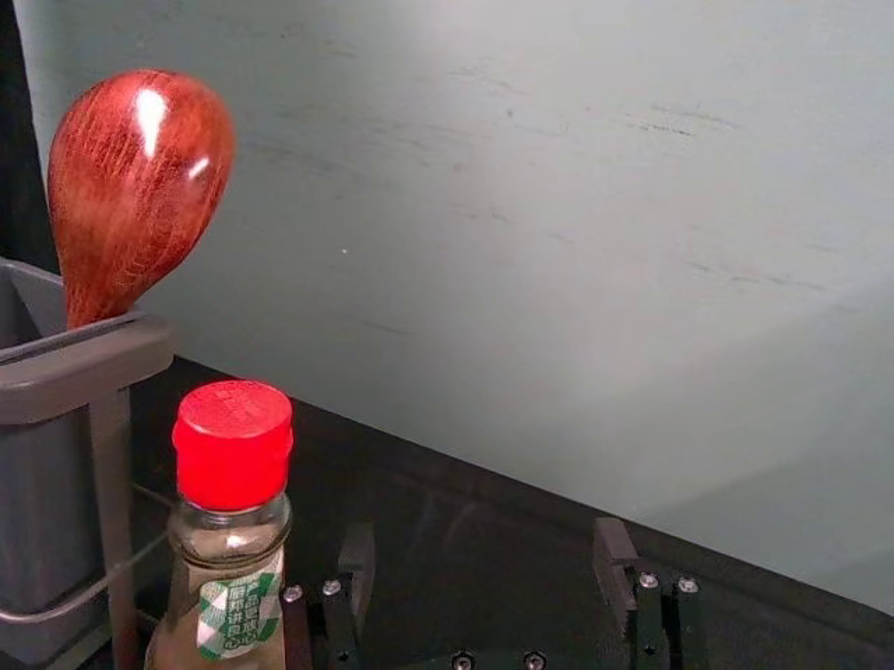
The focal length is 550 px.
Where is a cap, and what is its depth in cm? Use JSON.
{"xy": [233, 438], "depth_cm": 13.5}
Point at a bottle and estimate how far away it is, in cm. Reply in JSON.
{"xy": [231, 519], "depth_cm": 14.6}
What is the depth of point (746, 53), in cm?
51.9
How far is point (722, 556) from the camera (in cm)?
37.0
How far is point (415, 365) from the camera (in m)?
0.752
